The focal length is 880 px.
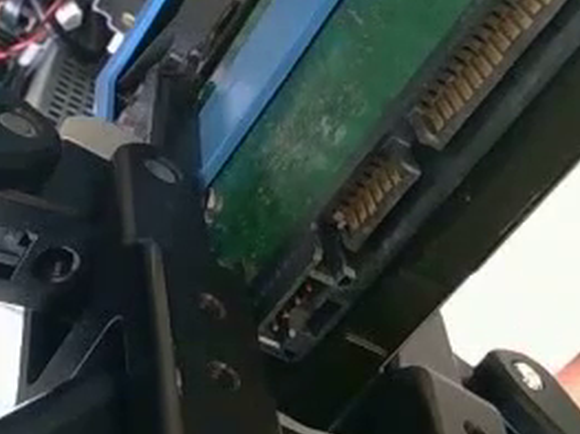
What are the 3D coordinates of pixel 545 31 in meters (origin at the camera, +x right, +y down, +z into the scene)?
(0.026, -0.019, 0.092)

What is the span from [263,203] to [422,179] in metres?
0.03

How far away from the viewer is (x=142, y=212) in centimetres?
10.1

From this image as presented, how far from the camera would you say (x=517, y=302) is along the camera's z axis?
20.21 inches

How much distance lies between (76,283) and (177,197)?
0.02 m

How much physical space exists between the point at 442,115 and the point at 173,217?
3.3cm

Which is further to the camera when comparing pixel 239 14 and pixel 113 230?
pixel 239 14

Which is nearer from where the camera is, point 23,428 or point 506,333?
point 23,428

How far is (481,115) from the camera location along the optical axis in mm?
98

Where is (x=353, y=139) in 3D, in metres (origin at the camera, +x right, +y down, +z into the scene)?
(0.008, -0.009, 0.108)

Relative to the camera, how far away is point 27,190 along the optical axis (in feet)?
0.34

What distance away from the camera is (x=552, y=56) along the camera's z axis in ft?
0.30

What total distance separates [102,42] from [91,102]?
0.03 metres

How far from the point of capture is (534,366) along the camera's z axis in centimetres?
12.6

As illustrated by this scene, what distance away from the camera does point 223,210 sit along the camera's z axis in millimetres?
129

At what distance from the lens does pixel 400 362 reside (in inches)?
4.56

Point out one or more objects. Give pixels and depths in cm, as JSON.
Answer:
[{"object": "held disk", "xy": [380, 78], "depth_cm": 10.9}]

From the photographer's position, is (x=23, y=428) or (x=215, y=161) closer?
(x=23, y=428)
